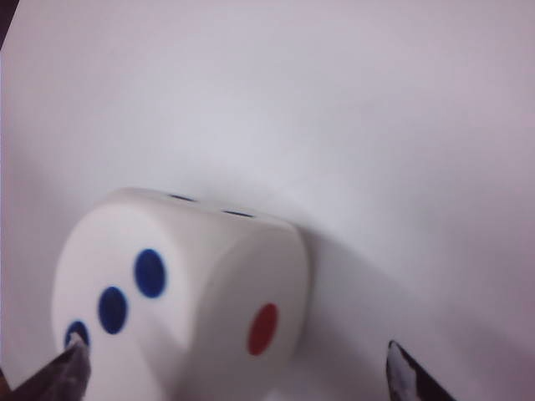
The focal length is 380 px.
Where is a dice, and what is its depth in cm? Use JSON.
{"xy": [185, 292], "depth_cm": 11.9}
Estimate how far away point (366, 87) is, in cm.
18.7
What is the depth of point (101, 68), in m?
0.30
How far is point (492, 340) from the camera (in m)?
0.15
